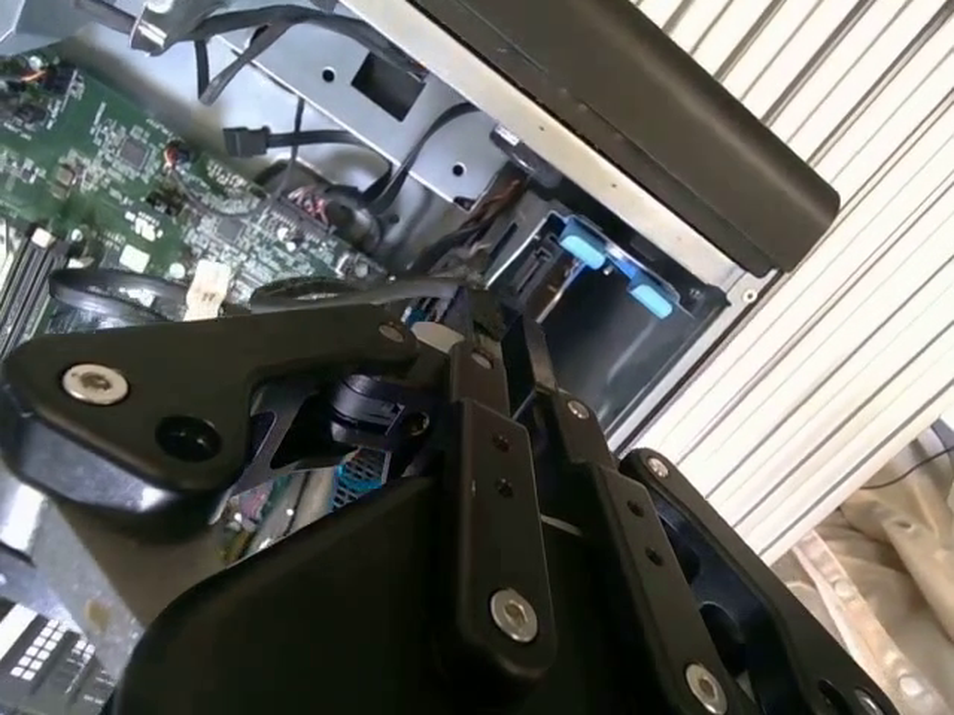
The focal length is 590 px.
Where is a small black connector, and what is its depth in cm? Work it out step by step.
Position in the image: (246, 142)
Edges: (224, 142), (269, 142)
Size in pixels = 269 - 224 = 45 px
Physical size ≈ 2.0 cm
Distance from the camera = focal length * physical size / size in pixels = 590 * 2.0 / 45 = 26.2 cm
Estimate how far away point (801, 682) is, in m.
0.077
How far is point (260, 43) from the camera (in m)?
0.218
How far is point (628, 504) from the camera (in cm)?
9.2
